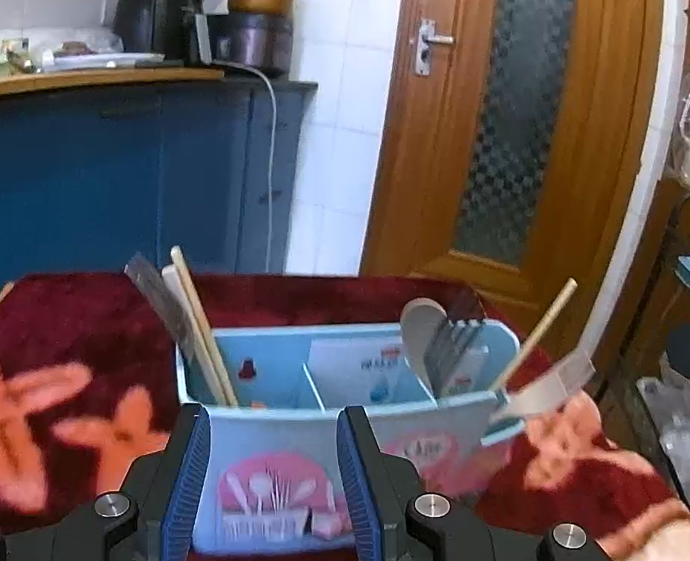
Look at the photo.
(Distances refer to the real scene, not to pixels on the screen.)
Next, the distance between the spot at pixel (601, 317) and the spot at pixel (149, 25). Reply in plain English. I get 63.9 inches.
Depth comparison between the spot at pixel (137, 352) and the spot at pixel (546, 118): which is farther? Reply in plain English. The spot at pixel (546, 118) is the more distant one.
the depth at the spot at pixel (601, 317)? Reply in plain English. Roughly 55.4 inches from the viewpoint.
Need the closer of the spot at pixel (364, 285) and the spot at pixel (222, 145) to the camera. Reply in plain English. The nearer one is the spot at pixel (364, 285).
Is the spot at pixel (149, 25) further back in the scene than the spot at pixel (354, 226)? no
